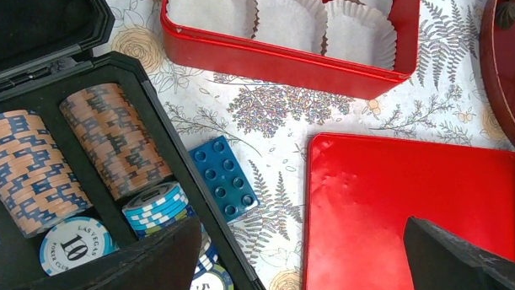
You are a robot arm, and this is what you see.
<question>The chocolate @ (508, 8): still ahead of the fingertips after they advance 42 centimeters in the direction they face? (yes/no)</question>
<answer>no</answer>
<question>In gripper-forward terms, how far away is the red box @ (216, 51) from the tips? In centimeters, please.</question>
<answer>16.6 centimeters</answer>
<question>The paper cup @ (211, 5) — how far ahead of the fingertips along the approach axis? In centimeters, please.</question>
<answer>23.0 centimeters</answer>
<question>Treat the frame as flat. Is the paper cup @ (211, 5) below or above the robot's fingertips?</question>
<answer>above</answer>
